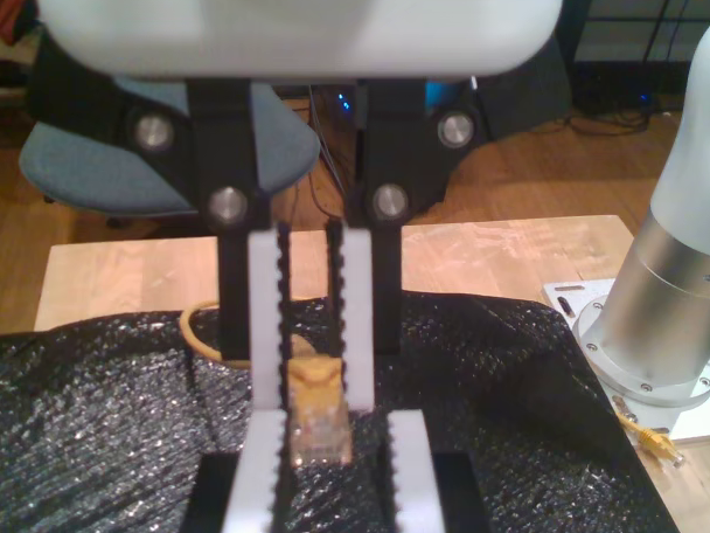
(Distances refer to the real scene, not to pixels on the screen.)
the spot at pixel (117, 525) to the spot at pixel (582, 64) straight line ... 261 centimeters
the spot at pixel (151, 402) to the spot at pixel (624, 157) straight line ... 223 centimeters
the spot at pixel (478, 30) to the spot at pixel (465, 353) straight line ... 41 centimeters
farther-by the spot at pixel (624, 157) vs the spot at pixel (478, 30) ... 227 centimeters
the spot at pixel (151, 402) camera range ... 45 centimeters
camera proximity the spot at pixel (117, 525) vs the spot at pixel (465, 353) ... the spot at pixel (117, 525)
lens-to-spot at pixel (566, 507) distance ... 42 centimeters
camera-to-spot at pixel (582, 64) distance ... 265 centimeters
